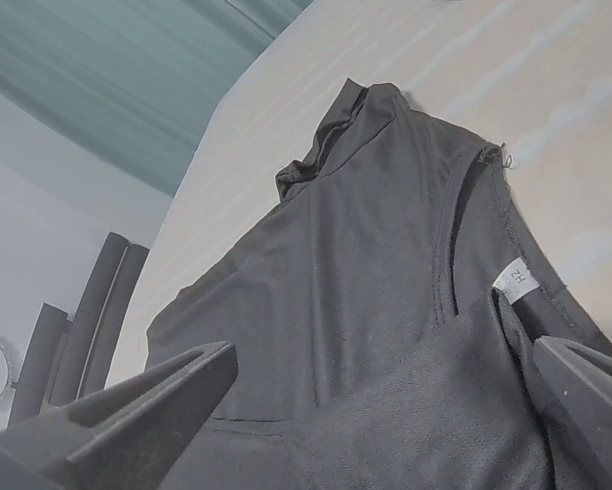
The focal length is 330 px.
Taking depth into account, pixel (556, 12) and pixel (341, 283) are 273 mm apart.
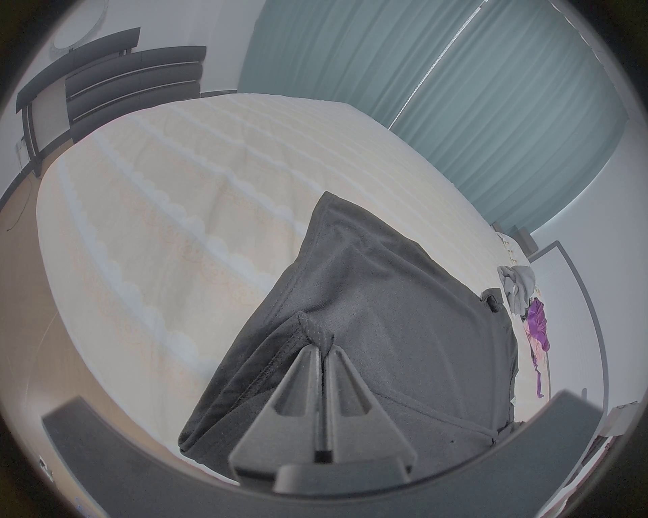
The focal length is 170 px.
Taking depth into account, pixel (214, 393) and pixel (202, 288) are 75 mm apart.
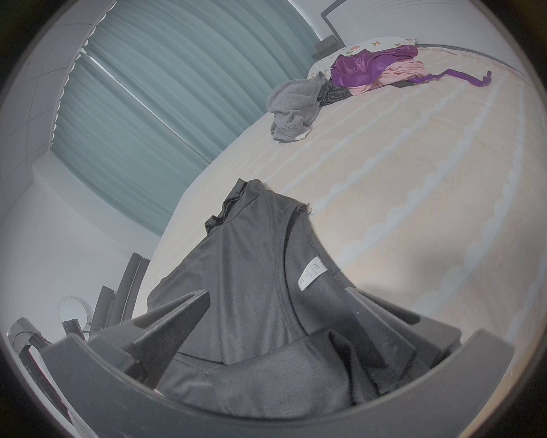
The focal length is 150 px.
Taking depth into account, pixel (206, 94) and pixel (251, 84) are 428 mm apart.
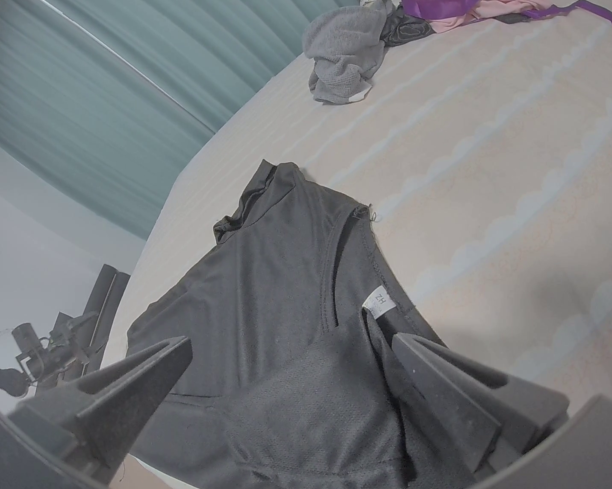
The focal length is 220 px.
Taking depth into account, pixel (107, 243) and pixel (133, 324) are 2101 mm apart.
